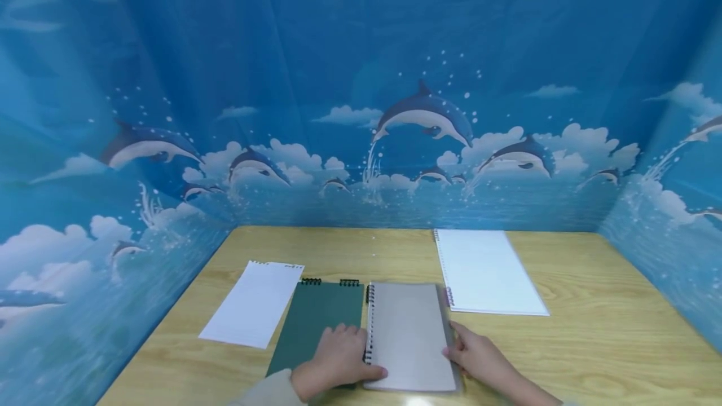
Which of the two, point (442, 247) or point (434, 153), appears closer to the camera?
point (434, 153)

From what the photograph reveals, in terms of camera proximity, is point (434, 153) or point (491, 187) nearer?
point (434, 153)

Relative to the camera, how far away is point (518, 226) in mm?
710

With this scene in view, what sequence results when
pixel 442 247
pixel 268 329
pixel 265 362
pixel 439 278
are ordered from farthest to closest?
pixel 442 247 > pixel 439 278 > pixel 268 329 > pixel 265 362

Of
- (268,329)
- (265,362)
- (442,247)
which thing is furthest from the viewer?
(442,247)

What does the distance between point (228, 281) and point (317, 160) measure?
1.235ft

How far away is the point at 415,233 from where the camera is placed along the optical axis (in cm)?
72.8

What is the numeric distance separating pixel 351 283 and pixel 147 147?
513 mm

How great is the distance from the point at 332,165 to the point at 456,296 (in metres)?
0.40

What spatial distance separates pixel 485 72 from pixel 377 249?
18.59 inches

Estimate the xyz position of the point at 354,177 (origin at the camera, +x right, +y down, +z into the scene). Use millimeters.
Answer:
(-16, -68, 624)

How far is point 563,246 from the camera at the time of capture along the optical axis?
0.67 metres

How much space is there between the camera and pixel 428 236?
711 millimetres

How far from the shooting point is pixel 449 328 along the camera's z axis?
48.3 centimetres

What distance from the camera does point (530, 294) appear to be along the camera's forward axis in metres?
0.55

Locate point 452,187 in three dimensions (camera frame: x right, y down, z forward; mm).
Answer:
(211, -40, 625)

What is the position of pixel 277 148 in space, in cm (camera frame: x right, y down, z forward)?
(-18.4, -13.4, 58.7)

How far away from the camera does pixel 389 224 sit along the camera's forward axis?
0.76 m

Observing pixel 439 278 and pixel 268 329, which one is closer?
pixel 268 329

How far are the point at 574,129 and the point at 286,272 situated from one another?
2.246 ft

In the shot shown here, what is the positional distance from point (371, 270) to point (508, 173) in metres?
0.39

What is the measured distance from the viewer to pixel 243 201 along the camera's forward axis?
2.395ft

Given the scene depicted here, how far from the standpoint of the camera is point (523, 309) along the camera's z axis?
0.52 m
